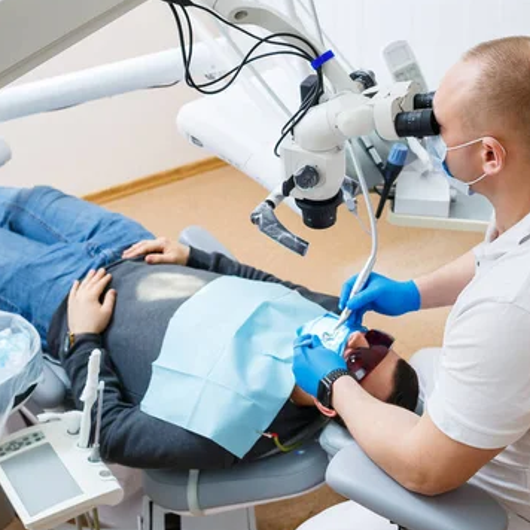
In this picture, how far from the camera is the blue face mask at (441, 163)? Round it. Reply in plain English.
The blue face mask at (441, 163) is at a depth of 6 feet.
